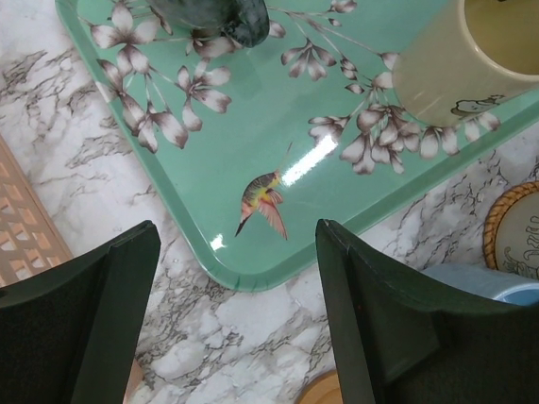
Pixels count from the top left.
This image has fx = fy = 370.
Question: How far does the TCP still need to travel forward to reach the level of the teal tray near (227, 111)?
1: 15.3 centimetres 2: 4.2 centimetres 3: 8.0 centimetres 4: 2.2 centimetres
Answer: 1: 15.3 centimetres

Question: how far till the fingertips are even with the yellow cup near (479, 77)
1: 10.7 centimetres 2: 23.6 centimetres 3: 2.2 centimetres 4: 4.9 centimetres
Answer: 1: 10.7 centimetres

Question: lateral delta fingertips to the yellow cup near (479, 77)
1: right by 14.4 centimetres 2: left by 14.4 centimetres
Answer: 1: right by 14.4 centimetres

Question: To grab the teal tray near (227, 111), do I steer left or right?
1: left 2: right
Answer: 1: left

